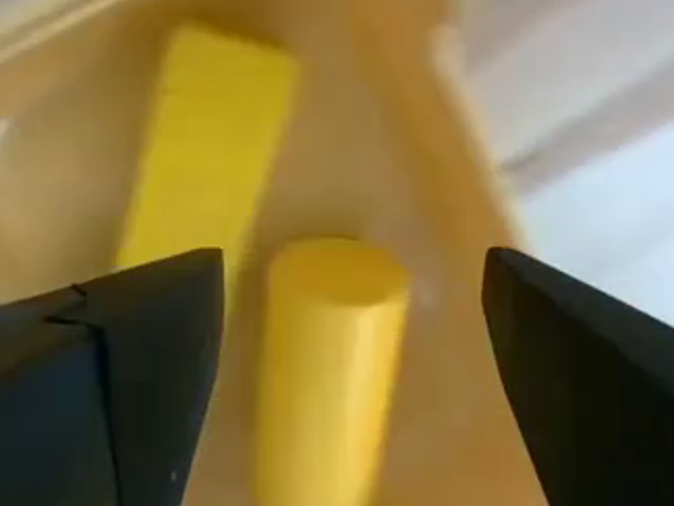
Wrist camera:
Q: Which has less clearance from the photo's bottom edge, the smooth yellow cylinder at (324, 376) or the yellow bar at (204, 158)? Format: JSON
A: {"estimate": "the smooth yellow cylinder"}
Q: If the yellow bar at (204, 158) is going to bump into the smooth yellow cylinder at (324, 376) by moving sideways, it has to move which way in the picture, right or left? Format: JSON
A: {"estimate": "right"}
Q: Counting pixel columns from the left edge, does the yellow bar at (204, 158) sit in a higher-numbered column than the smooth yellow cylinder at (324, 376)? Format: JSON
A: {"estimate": "no"}
